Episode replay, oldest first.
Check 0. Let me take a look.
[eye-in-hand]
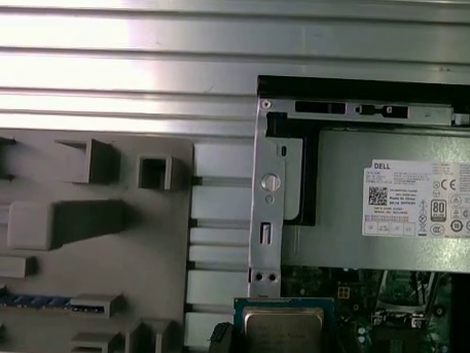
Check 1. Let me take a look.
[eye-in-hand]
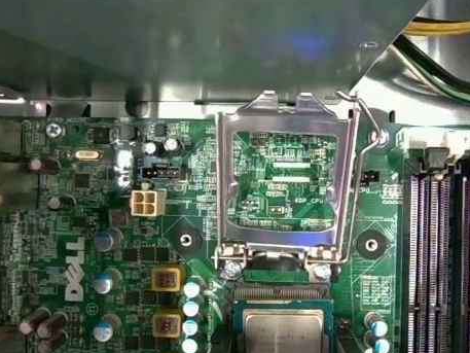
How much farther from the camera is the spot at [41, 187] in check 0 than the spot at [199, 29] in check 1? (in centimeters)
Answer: 30.3
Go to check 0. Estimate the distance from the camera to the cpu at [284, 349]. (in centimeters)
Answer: 14.5
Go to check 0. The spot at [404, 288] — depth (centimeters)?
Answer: 35.2
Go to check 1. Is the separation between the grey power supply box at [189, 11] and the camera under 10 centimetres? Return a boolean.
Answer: true
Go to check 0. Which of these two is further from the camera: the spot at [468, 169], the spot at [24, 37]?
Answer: spot at [24, 37]
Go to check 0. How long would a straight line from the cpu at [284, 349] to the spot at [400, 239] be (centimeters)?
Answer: 10.8
